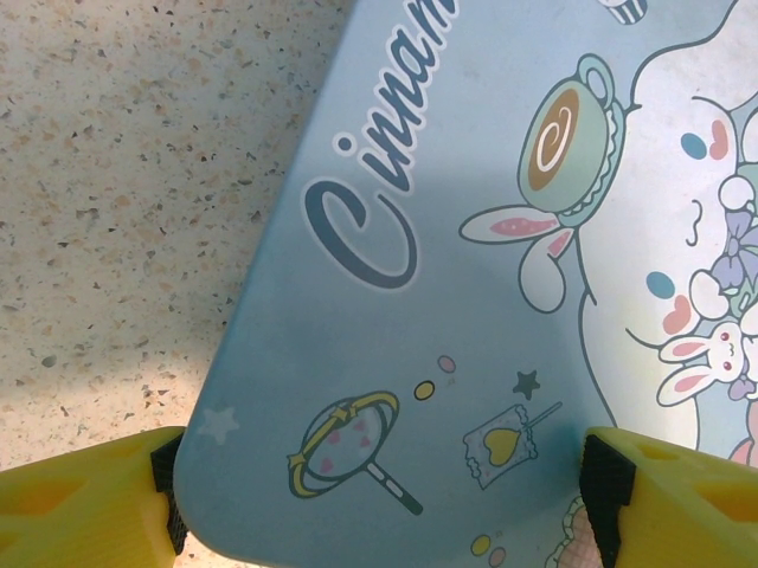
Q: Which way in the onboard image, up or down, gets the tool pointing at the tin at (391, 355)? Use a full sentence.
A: For the jaws to point directly at the tin at (391, 355), the camera frame direction is up.
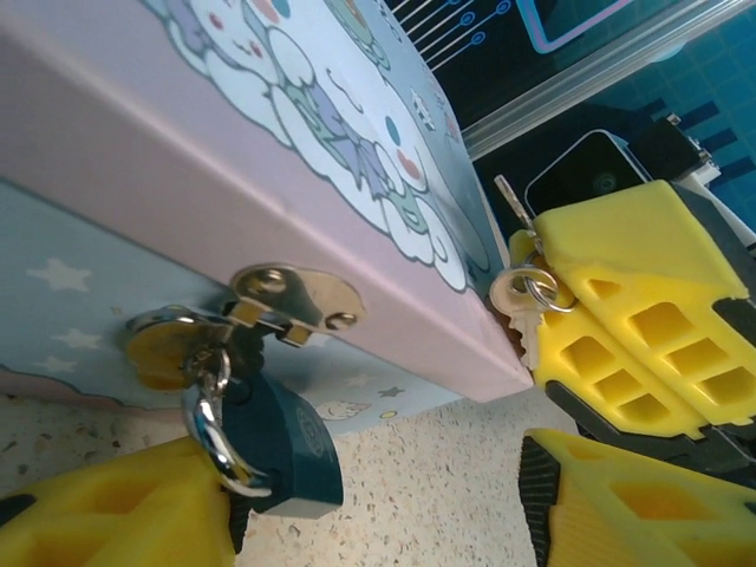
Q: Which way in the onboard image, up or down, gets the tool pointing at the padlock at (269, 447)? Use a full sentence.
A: For the jaws to point directly at the padlock at (269, 447), the camera frame direction is up.
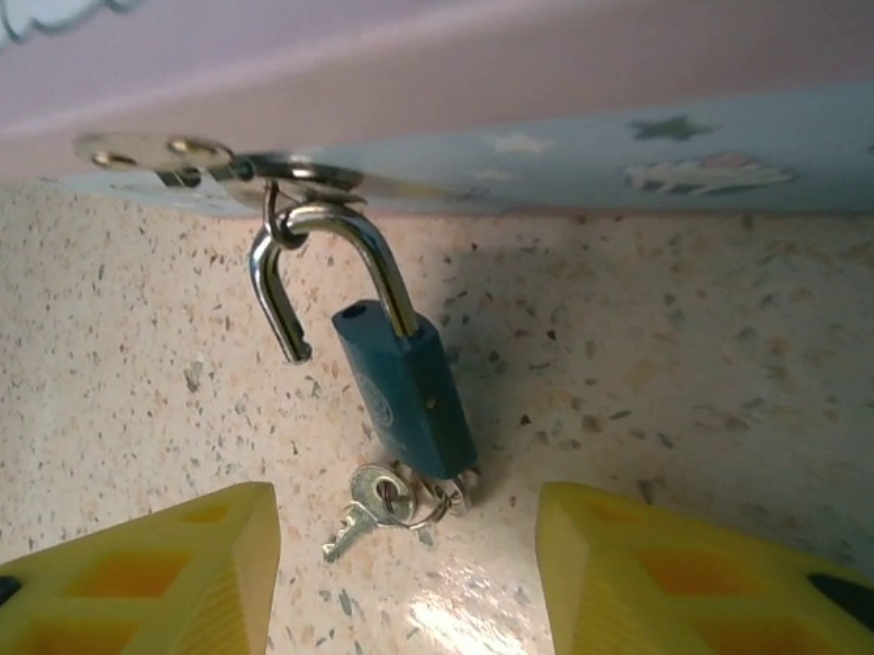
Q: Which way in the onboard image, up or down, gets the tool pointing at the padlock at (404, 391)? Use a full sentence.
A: For the jaws to point directly at the padlock at (404, 391), the camera frame direction is up.
